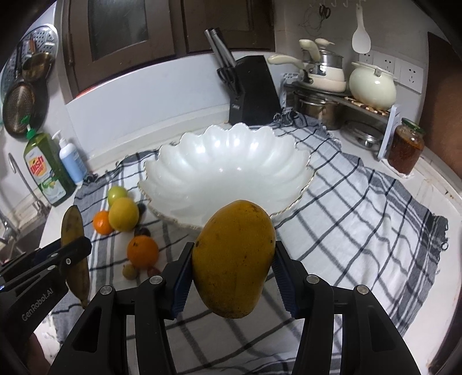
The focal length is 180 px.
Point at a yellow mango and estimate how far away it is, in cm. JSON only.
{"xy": [234, 260], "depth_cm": 9.0}
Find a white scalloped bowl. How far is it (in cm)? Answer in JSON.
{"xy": [225, 170], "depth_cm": 36.1}
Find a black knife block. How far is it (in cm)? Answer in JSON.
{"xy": [251, 92], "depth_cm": 44.0}
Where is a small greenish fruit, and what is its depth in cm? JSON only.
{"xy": [128, 271], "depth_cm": 20.0}
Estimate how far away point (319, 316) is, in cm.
4.9
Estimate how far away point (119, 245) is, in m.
0.251
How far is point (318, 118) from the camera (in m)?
0.484
